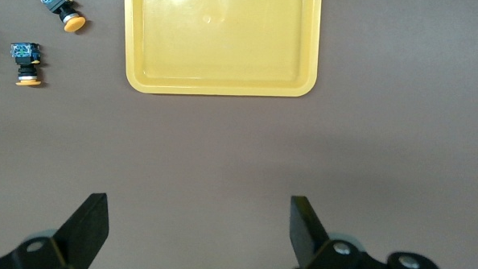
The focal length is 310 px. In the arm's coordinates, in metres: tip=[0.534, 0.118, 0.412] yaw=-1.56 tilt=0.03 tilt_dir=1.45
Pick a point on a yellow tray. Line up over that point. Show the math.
Yellow tray: at (222, 15)
Spot straight below the gripper: (221, 96)
Offset right in the image ≈ 0.004 m
Offset up in the image ≈ 0.145 m
Image right, in the arm's axes = (cos(yaw), sin(yaw)) = (cos(-1.56), sin(-1.56)) = (0.011, -1.000)
Image up, in the arm's axes = (-sin(yaw), cos(yaw)) = (1.000, 0.011)
Move = offset right × image right + offset up × image up = 0.004 × (0.011, -1.000) + 0.145 × (1.000, 0.011) = (0.145, -0.002) m
New position = tip + move = (0.534, 0.118) + (0.145, -0.002) = (0.679, 0.116) m
Distance to move = √(0.145² + (-0.002)²) = 0.145 m
Lined up before the move (within 0.02 m)? 0.145 ≥ 0.02, so no
